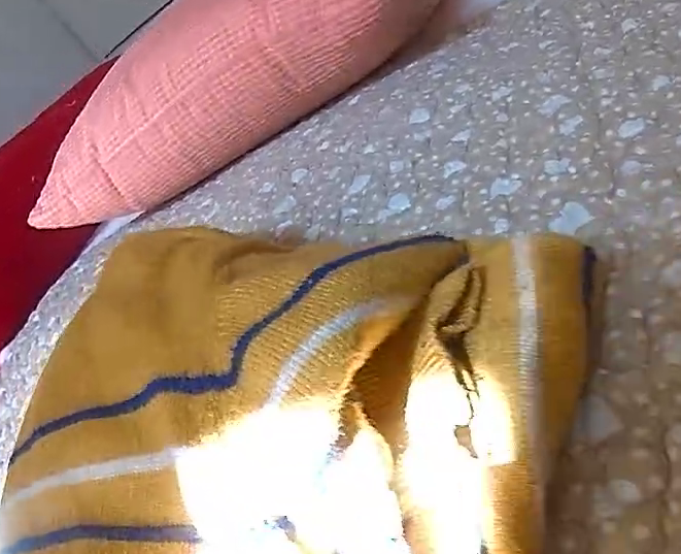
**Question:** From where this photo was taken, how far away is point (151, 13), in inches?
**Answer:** Depth: 85.7 inches.

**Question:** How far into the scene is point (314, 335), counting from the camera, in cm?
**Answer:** 15.4 centimetres, roughly.

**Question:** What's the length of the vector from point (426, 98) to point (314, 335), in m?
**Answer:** Best guess: 0.288 metres.

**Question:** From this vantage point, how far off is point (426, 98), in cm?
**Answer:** It's roughly 40.4 centimetres from the lens.

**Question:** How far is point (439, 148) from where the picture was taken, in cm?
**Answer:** Maybe 33.4 centimetres.

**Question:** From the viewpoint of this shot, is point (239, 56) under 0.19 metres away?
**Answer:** No.

